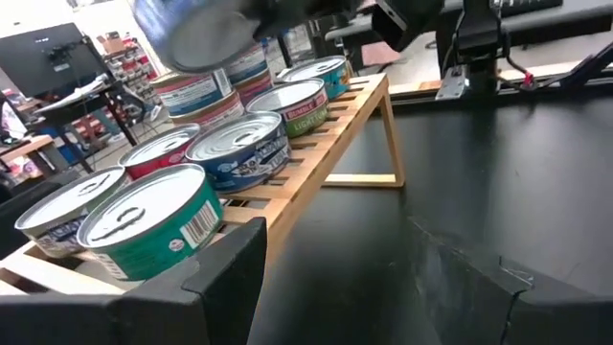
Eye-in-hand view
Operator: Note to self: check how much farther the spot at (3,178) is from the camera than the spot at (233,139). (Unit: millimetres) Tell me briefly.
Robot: About 2343 millimetres further away.
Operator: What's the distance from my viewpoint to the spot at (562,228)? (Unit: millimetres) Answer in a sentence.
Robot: That's 323 millimetres.
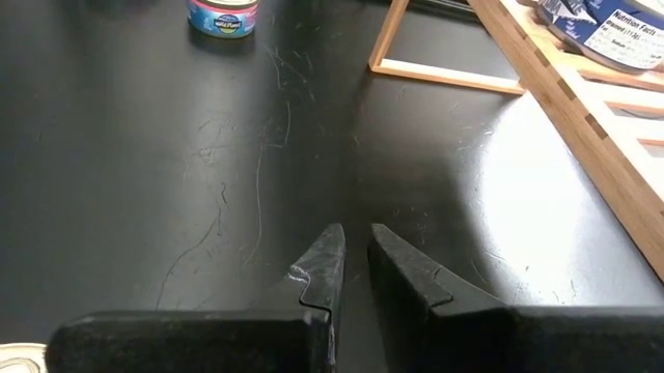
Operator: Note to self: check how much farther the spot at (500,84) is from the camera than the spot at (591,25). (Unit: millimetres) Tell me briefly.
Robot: About 296 millimetres further away.
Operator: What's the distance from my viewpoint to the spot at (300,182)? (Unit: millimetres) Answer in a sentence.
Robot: That's 302 millimetres.
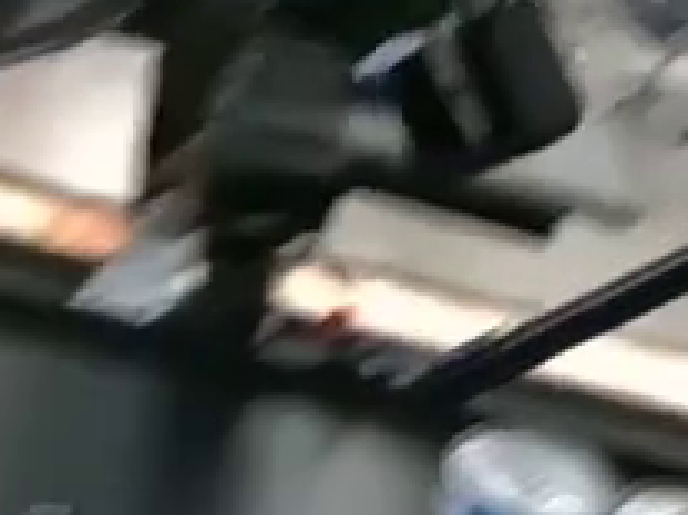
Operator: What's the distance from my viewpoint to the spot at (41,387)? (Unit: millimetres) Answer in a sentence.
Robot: That's 575 millimetres.
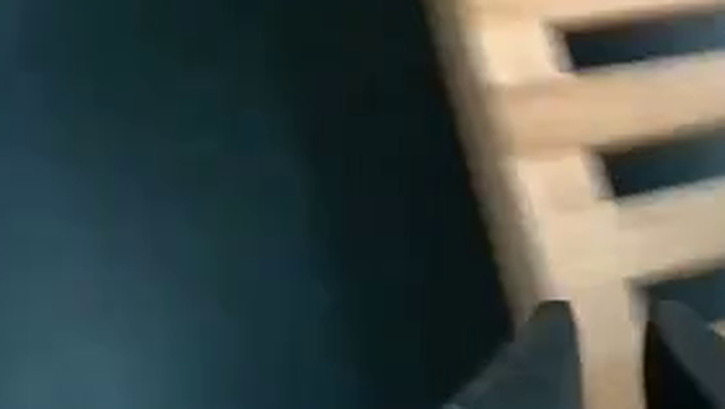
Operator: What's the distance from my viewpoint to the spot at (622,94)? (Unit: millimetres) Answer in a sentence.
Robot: That's 162 millimetres.
